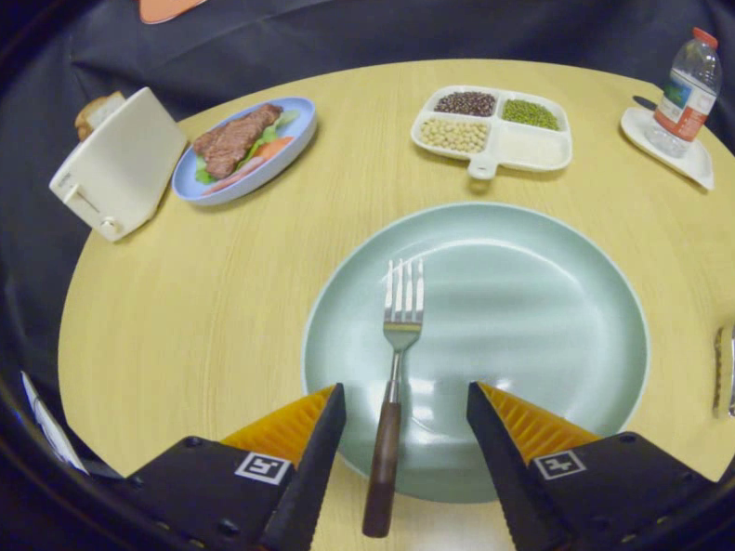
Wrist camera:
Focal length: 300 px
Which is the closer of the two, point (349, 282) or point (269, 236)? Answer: point (349, 282)
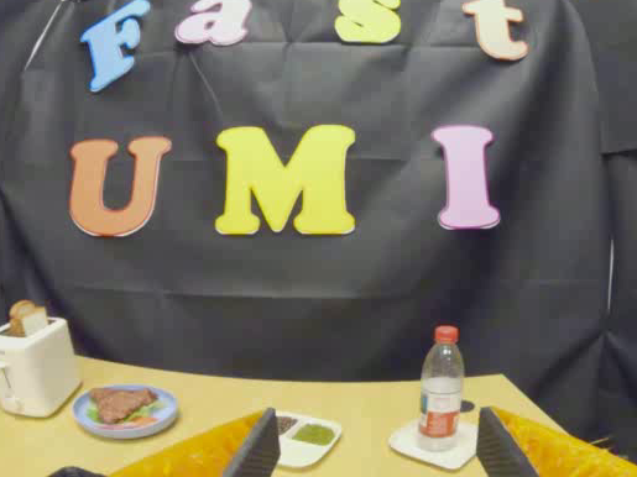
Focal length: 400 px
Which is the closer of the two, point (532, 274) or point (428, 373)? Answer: point (428, 373)
